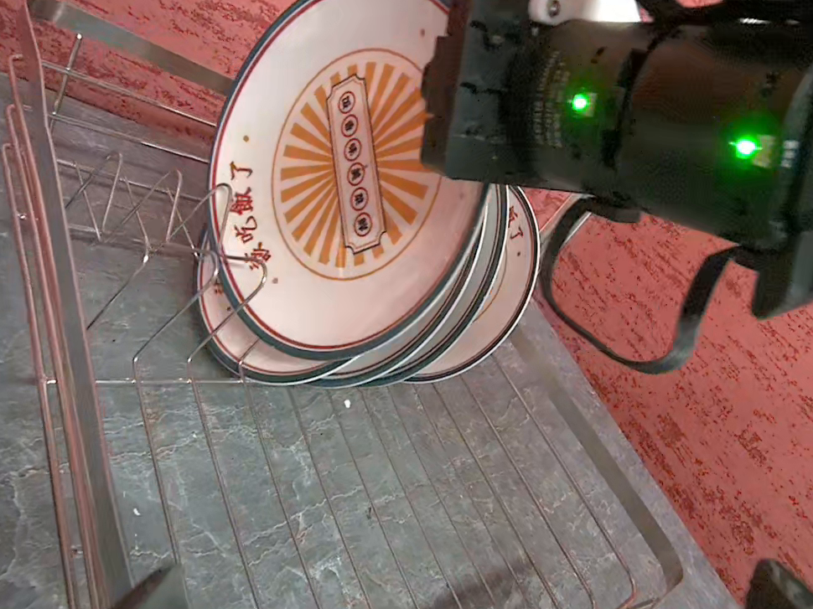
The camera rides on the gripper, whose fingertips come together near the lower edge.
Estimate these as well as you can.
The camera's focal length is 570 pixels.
* **left or right from the gripper to the dish rack at (418, 546):** left
